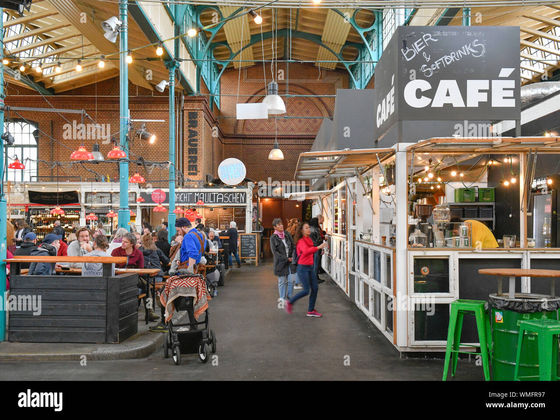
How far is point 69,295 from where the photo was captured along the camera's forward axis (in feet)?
18.9

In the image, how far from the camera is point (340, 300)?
30.8ft

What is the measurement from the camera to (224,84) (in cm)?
2687

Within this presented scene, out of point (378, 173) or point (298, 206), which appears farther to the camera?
point (298, 206)

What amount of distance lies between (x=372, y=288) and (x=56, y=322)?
4.46 meters

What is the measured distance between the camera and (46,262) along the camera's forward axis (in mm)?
6480

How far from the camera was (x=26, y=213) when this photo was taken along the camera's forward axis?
19.4 metres

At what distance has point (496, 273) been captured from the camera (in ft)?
13.7

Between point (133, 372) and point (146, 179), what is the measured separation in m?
17.6

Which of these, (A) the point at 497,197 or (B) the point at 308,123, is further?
(B) the point at 308,123

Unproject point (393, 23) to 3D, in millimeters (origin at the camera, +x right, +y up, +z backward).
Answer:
(4047, 6649, -15986)

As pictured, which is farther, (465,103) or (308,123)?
(308,123)

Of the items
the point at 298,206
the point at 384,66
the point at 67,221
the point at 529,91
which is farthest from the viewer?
the point at 298,206

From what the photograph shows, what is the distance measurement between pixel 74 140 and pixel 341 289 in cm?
1666

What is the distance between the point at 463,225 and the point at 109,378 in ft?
14.6

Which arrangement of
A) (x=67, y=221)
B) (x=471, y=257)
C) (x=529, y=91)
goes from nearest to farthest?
(x=471, y=257) < (x=529, y=91) < (x=67, y=221)

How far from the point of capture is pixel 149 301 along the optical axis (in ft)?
22.8

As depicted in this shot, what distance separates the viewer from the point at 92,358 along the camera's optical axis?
17.4 ft

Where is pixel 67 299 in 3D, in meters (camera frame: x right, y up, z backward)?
(-2.72, -1.15, -5.77)

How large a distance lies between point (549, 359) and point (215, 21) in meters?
20.7

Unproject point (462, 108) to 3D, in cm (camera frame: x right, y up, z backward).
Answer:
(228, 127, -561)

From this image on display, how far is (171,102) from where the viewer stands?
16.0 meters

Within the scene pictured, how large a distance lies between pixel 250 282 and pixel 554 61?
1196cm
